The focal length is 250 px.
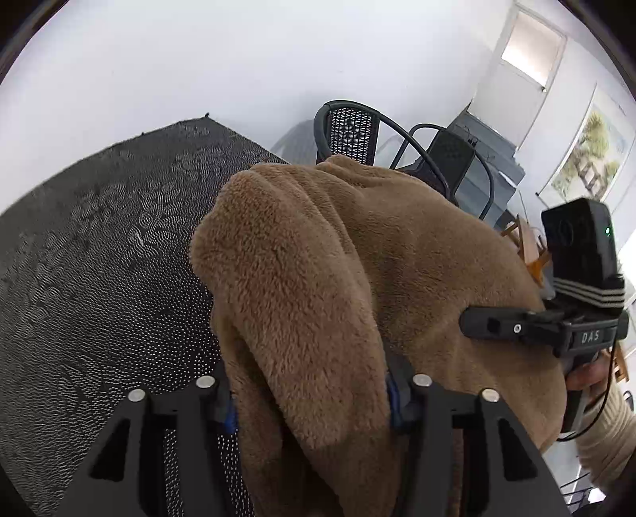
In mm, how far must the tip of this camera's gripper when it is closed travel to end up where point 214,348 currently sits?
72

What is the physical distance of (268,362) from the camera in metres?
0.071

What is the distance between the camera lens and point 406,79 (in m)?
0.768

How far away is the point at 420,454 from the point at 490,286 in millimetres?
112

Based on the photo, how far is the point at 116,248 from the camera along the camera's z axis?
16.1cm

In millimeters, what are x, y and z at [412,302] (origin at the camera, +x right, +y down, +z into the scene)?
(47, 17, 114)

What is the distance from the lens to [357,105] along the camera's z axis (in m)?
0.563

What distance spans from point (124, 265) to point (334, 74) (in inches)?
28.41

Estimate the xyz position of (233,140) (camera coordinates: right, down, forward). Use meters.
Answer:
(-0.137, -0.207, 0.338)

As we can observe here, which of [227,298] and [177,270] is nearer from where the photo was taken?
[227,298]

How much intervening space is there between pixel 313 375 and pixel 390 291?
0.214ft

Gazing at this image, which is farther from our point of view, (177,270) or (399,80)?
(399,80)

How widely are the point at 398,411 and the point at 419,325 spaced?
56 millimetres

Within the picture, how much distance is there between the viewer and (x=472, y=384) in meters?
0.095

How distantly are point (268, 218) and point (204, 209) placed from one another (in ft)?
0.596

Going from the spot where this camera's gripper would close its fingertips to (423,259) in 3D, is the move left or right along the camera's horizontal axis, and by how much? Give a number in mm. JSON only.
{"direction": "right", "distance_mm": 57}

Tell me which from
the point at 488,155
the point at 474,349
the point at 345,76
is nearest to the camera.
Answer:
the point at 474,349

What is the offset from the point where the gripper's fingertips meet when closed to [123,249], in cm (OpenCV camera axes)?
(-17.1, -5.1, 3.2)

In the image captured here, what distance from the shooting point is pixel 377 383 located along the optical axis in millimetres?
70

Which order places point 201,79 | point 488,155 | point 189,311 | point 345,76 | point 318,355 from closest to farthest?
point 318,355 → point 189,311 → point 201,79 → point 345,76 → point 488,155

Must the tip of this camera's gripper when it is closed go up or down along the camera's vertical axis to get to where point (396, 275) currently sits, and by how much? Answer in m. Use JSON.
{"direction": "up", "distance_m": 0.031}

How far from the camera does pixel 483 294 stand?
11.5 cm

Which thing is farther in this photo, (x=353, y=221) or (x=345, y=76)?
(x=345, y=76)

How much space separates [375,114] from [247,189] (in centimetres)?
71.0

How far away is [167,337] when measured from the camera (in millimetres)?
136

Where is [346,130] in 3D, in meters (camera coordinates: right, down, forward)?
(0.080, -0.388, 0.600)

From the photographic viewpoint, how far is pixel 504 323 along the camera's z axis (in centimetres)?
10.1
